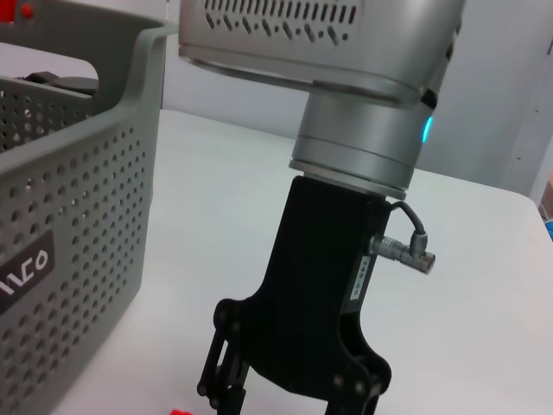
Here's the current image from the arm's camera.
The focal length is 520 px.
- What's the depth of point <358, 388> in this frame?
- 20.4 centimeters
- Find the depth of point <371, 345>.
- 38.6 centimeters
- Need depth of point <528, 264> from the camera.
- 55.3 centimeters
- Am I right that point <166, 85> is closer to the camera than point <143, 137>, or not? Reply YES or NO.
- NO
- Is the distance from the camera to point <82, 170> smaller than the distance from the camera to point <377, 264>? Reply YES or NO.
- YES
